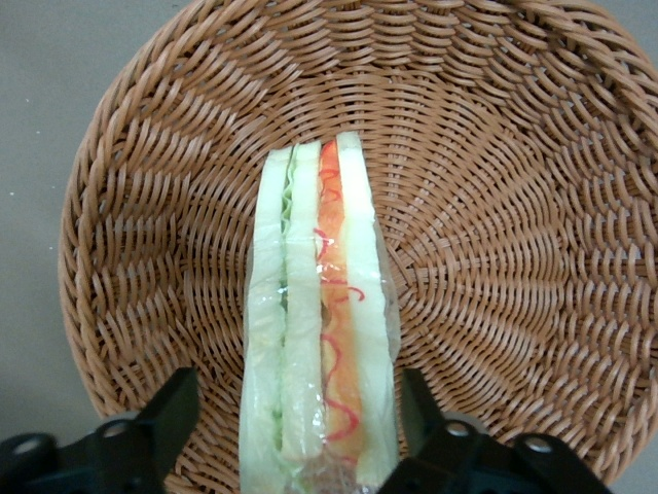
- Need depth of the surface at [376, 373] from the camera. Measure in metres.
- roughly 0.128 metres
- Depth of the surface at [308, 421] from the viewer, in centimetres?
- roughly 11.8 centimetres
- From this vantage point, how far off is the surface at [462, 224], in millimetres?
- roughly 213 millimetres
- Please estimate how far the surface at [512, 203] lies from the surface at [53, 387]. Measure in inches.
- roughly 11.5 inches
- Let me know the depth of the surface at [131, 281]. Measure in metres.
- roughly 0.200 metres
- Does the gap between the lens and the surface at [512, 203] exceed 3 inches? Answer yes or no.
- yes
